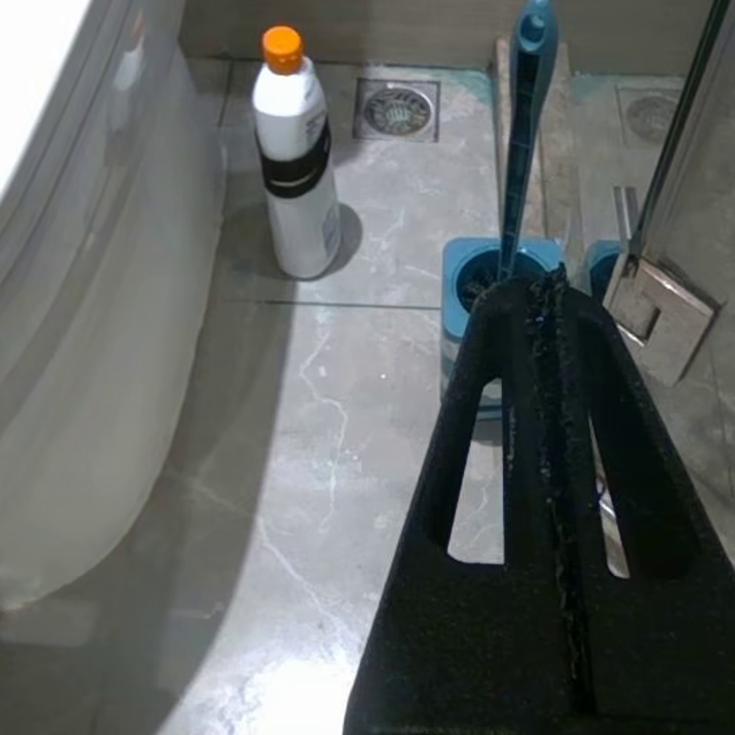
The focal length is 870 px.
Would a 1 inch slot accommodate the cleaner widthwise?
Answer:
nope
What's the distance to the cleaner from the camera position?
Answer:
I'd estimate 26.7 inches.
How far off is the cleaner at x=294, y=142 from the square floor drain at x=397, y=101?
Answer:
roughly 11.1 inches
